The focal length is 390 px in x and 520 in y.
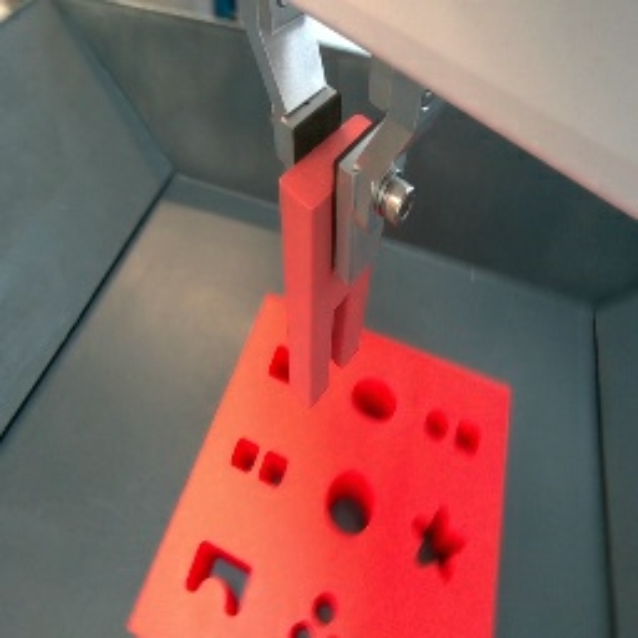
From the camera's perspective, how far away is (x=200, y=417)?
37.6 cm

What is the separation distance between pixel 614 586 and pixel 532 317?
198mm

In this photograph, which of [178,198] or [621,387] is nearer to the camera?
[621,387]

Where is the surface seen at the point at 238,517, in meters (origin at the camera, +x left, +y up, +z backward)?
(0.055, -0.111, -0.289)

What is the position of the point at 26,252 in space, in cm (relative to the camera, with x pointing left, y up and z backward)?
(29.6, 5.1, -39.9)

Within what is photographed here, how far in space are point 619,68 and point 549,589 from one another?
0.347 meters

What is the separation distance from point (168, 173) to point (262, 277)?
0.191 meters

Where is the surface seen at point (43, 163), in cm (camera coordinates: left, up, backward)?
(29.5, 12.9, -42.4)

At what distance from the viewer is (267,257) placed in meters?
0.463

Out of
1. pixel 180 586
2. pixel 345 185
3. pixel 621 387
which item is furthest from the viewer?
pixel 621 387

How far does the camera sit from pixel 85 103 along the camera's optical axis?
0.466 meters

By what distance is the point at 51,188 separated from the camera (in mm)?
425

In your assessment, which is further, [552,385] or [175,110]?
[175,110]

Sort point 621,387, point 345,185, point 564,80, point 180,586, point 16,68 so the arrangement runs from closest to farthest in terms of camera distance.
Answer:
point 564,80 → point 345,185 → point 180,586 → point 621,387 → point 16,68

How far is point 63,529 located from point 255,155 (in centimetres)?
35.2

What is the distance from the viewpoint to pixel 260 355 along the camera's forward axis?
34.8cm

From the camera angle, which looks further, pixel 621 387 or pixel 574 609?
pixel 621 387

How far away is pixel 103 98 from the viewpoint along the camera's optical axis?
0.481 metres

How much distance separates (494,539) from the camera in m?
0.279

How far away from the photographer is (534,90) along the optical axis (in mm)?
64

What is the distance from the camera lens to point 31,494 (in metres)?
0.346

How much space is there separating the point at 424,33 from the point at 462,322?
1.243ft

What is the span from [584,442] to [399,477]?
7.76 inches
